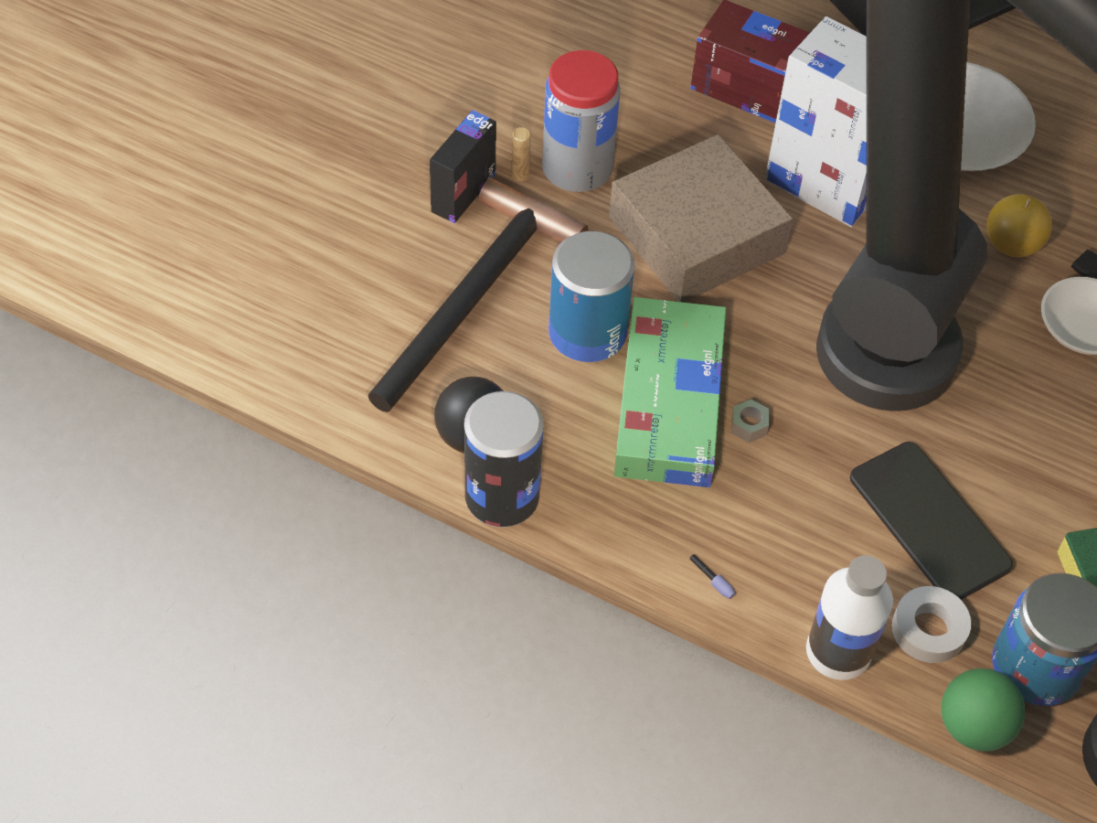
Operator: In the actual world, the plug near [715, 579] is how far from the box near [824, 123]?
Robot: about 0.46 meters
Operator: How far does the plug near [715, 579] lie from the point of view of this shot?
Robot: about 1.58 meters
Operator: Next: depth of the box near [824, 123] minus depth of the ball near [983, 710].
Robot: about 0.28 meters
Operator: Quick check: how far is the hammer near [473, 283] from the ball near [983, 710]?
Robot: about 0.61 meters
